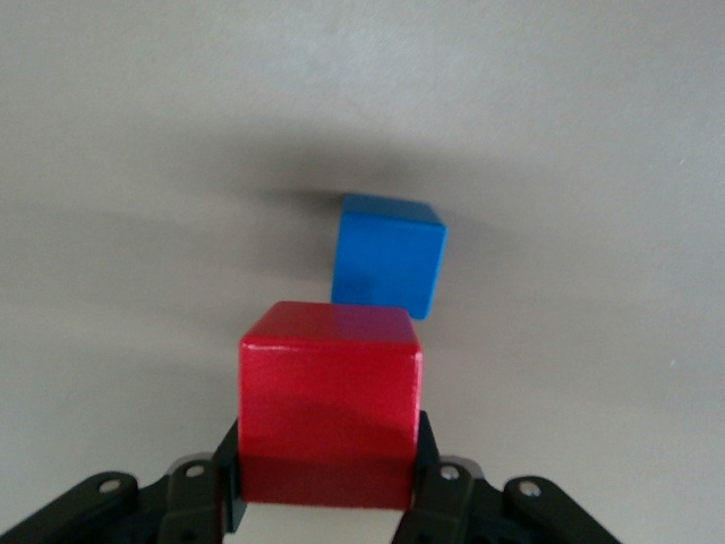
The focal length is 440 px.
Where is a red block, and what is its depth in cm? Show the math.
Position in the image: (331, 373)
Opposite edges: (241, 400), (418, 409)
Size in pixels = √((418 - 241)² + (409 - 400)²) = 177 px
Actual size ≈ 5.0 cm
Depth = focal length × actual size / size in pixels = 440 × 5.0 / 177 = 12.4 cm
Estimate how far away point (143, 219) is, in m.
0.244
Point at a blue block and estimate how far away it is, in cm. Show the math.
Position in the image: (391, 240)
Opposite edges: (338, 244), (440, 265)
Size in pixels = √((440 - 338)² + (265 - 244)²) = 104 px
Actual size ≈ 4.8 cm
Depth = focal length × actual size / size in pixels = 440 × 4.8 / 104 = 20.3 cm
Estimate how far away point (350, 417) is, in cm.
12.2
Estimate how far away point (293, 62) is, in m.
0.217
